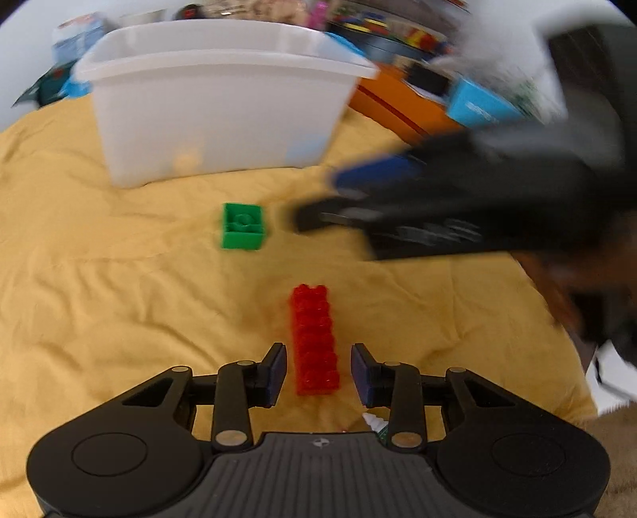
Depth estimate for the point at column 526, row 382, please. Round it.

22 centimeters

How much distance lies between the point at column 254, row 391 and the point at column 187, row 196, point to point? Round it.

22 centimeters

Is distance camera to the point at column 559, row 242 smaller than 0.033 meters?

No

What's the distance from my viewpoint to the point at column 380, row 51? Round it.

48 centimeters

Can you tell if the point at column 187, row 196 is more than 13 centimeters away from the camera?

Yes

